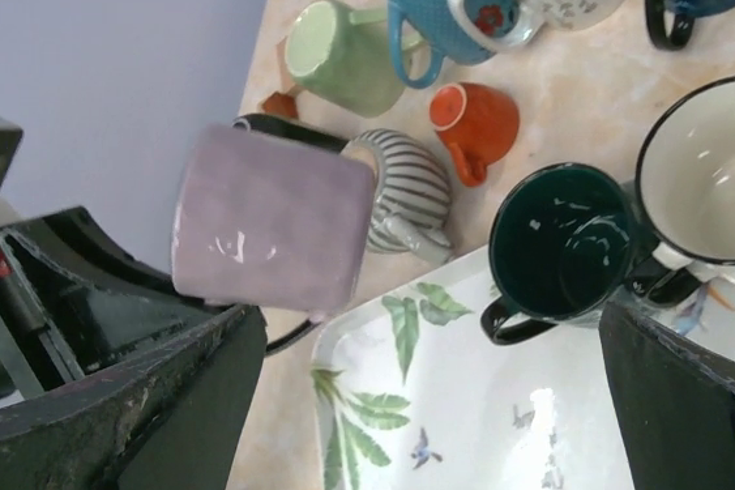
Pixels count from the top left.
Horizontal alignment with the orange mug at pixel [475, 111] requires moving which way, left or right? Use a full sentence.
Horizontally, the orange mug at pixel [475, 111] is offset from the gripper to the right.
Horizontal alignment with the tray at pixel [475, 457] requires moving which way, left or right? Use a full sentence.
Horizontally, the tray at pixel [475, 457] is offset from the gripper to the right.
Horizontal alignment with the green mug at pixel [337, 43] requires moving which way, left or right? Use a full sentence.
Horizontally, the green mug at pixel [337, 43] is offset from the gripper to the left.
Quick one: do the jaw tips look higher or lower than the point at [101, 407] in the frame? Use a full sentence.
In the frame, the jaw tips appear higher than the point at [101, 407].
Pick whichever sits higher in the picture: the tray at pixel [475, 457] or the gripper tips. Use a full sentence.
In the picture, the gripper tips appear higher than the tray at pixel [475, 457].
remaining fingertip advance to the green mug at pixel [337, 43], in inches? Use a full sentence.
Moving straight along its axis, the tool tip reaches the level of the green mug at pixel [337, 43] after 14.0 inches.
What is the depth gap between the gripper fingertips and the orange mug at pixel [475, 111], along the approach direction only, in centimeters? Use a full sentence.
In the pointing direction, the distance still to close between the jaws and the orange mug at pixel [475, 111] is 26.4 centimeters.
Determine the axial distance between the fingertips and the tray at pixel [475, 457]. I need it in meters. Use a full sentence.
Ignoring sideways offset, the tray at pixel [475, 457] is ahead of the fingertips along the gripper's axis by 0.062 meters.
